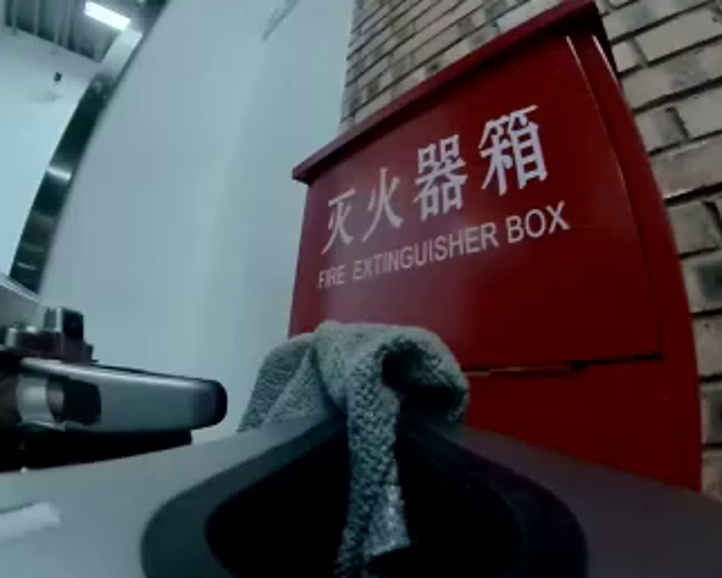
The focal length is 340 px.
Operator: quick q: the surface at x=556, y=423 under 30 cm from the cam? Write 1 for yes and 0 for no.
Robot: 1
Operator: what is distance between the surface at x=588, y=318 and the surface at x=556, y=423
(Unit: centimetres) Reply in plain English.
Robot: My estimate is 5.9 cm.
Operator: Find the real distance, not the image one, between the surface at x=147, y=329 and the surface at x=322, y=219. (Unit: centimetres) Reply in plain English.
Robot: Around 46.9 cm.
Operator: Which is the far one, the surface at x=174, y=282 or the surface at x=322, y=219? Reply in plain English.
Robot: The surface at x=174, y=282 is the more distant one.
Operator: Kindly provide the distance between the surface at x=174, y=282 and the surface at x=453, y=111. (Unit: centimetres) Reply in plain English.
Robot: I get 61.2 cm.
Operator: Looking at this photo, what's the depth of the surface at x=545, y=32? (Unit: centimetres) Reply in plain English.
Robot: It's roughly 18.9 cm from the lens.
